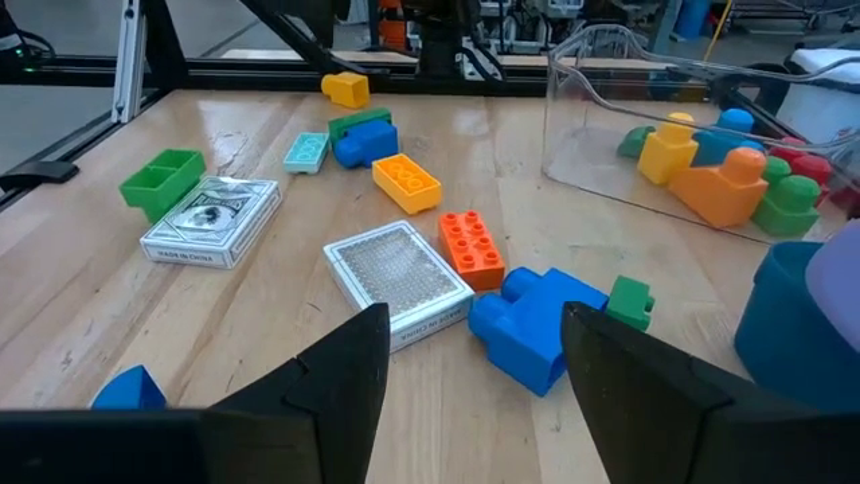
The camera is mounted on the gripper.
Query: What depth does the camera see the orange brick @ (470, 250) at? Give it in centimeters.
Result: 29.9
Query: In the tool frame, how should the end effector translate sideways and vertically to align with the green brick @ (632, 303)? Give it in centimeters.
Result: right: 10.3 and down: 6.2
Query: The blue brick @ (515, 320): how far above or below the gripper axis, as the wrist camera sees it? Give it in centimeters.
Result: down: 6.6
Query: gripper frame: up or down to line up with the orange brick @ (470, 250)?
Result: down
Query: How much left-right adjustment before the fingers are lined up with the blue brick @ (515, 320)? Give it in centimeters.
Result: right: 3.4
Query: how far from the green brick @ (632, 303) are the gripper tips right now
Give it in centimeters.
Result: 17.1
